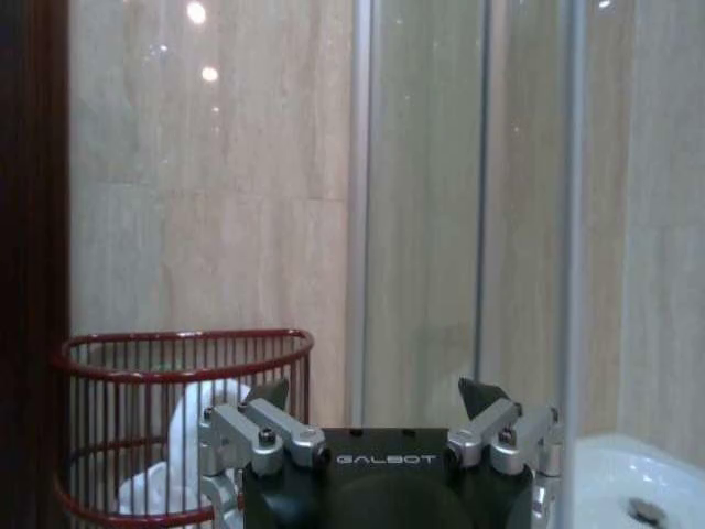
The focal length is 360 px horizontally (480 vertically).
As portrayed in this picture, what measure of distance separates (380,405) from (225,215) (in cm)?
40.3

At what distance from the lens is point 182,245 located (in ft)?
2.16

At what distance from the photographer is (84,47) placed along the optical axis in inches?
23.69

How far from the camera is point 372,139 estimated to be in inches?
28.55

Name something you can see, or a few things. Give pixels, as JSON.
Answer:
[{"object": "hamper", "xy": [176, 424]}]

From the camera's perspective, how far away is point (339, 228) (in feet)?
2.49

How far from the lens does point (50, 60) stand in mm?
571

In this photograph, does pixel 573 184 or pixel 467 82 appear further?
pixel 467 82

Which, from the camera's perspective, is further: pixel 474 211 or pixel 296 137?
pixel 296 137

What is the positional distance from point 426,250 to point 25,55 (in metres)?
0.67

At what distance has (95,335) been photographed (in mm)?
615

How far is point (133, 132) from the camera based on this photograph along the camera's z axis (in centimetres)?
62.9

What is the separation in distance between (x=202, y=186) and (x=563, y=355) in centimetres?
61.4

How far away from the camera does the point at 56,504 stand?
0.59 m

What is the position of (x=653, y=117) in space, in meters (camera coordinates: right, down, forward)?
(0.826, -0.317, 0.980)

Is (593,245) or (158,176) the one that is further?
(593,245)

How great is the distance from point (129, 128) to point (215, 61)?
0.585ft

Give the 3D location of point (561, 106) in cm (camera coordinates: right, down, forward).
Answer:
(20.6, -12.3, 35.4)
